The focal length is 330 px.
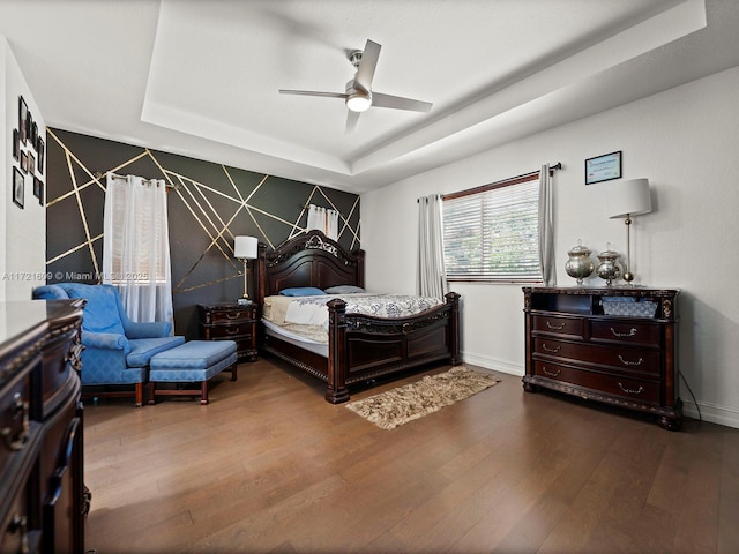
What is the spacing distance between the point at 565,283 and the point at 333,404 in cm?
262

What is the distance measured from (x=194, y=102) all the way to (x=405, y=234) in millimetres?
3172

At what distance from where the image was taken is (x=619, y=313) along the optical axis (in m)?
2.73

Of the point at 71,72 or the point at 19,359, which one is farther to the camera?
the point at 71,72

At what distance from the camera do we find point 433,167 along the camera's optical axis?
467cm

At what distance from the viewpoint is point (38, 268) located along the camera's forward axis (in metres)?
3.02

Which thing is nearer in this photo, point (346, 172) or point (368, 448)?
point (368, 448)

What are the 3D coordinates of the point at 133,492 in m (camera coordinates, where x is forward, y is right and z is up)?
(1.75, -1.25, -1.14)

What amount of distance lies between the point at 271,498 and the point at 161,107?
3.67m

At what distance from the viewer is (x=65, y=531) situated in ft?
3.08

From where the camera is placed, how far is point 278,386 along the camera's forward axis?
11.1ft

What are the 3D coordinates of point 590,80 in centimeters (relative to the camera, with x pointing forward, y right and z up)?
(259, 174, 155)

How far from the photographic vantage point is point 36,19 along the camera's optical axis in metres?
2.00

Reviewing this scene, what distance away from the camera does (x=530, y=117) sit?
3182mm

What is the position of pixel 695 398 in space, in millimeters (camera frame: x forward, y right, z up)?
(2650, 2618, -978)

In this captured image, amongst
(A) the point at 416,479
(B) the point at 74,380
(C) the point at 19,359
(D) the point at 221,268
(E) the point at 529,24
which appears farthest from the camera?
(D) the point at 221,268

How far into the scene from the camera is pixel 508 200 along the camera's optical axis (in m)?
3.90

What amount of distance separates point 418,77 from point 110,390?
4.12 m

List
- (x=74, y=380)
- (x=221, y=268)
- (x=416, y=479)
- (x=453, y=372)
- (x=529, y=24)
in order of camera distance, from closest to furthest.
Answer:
1. (x=74, y=380)
2. (x=416, y=479)
3. (x=529, y=24)
4. (x=453, y=372)
5. (x=221, y=268)

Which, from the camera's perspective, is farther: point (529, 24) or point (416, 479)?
point (529, 24)

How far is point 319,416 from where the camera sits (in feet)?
8.82

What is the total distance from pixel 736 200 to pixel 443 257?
273 centimetres

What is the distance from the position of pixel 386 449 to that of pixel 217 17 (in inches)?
123
